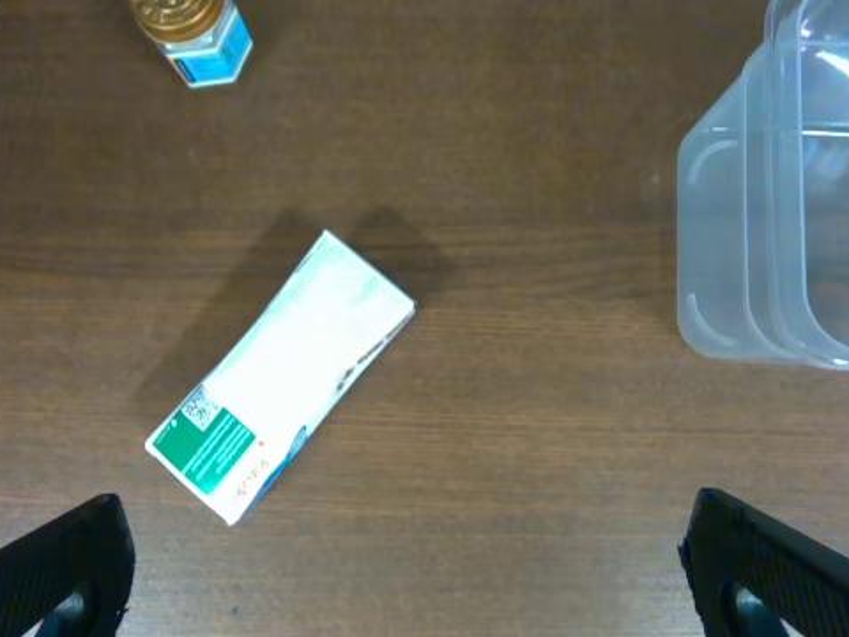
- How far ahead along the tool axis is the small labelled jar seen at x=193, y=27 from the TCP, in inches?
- 8.2 inches
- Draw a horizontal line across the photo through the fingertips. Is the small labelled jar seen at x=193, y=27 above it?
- Yes
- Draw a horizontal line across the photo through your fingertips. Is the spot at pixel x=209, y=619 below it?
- Yes
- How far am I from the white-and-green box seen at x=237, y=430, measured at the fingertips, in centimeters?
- 15.5 centimeters
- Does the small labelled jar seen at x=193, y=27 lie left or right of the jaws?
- Left
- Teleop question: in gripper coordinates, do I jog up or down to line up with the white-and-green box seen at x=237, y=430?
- Down
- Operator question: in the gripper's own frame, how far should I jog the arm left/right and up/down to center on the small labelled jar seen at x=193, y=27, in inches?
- Left: 3.7 inches, then up: 3.0 inches
